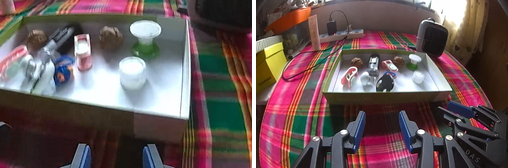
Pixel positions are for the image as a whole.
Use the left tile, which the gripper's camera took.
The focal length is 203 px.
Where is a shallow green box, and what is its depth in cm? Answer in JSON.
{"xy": [159, 123], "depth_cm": 13.7}
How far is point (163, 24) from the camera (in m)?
0.228
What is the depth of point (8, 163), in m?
0.154
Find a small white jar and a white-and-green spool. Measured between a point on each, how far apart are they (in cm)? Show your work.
Small white jar: at (132, 72), depth ≈ 19.0 cm
White-and-green spool: at (145, 38), depth ≈ 20.3 cm
Gap in the image plane ≈ 4.1 cm
Depth gap = 20.3 - 19.0 = 1.3 cm
Straight-line distance = sqrt(gap in the image plane^2 + depth gap^2) = sqrt(4.1^2 + 1.3^2) = 4.3 cm
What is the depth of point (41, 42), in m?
0.249
